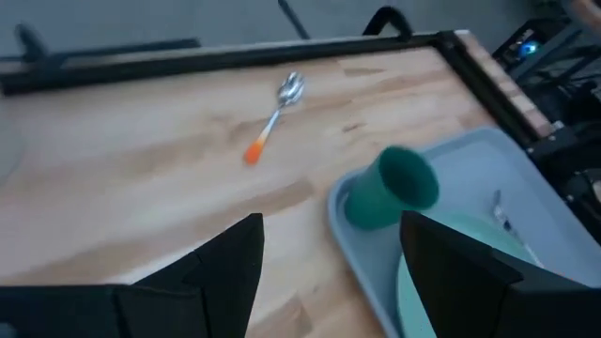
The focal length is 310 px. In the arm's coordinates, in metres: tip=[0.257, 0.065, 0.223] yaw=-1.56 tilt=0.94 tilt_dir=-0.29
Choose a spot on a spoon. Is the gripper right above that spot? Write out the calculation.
Spoon: pixel (293, 85)
Going straight down, the gripper lands at: (223, 305)
Gap right in the image ~ 0.059 m
Gap up in the image ~ 0.301 m
Image right, in the arm's axes = (cos(yaw), sin(yaw)) = (cos(-1.56), sin(-1.56)) = (0.011, -1.000)
Image up, in the arm's axes = (-sin(yaw), cos(yaw)) = (1.000, 0.011)
Move = gap right * image right + gap up * image up = 0.059 * (0.011, -1.000) + 0.301 * (1.000, 0.011) = (0.302, -0.056) m
Target = tip + move = (0.257, 0.065) + (0.302, -0.056) = (0.559, 0.009) m
Distance to move = sqrt(0.302**2 + (-0.056)**2) = 0.307 m
Lined up (within 0.02 m)? 0.307 >= 0.02, so no
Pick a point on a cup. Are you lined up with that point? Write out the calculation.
Cup: pixel (372, 200)
Going straight down, the gripper lands at: (223, 305)
Gap right in the image ~ 0.132 m
Gap up in the image ~ 0.102 m
Image right, in the arm's axes = (cos(yaw), sin(yaw)) = (cos(-1.56), sin(-1.56)) = (0.011, -1.000)
Image up, in the arm's axes = (-sin(yaw), cos(yaw)) = (1.000, 0.011)
Move = gap right * image right + gap up * image up = 0.132 * (0.011, -1.000) + 0.102 * (1.000, 0.011) = (0.103, -0.131) m
Target = tip + move = (0.257, 0.065) + (0.103, -0.131) = (0.360, -0.066) m
Distance to move = sqrt(0.103**2 + (-0.131)**2) = 0.167 m
Lined up (within 0.02 m)? 0.167 >= 0.02, so no
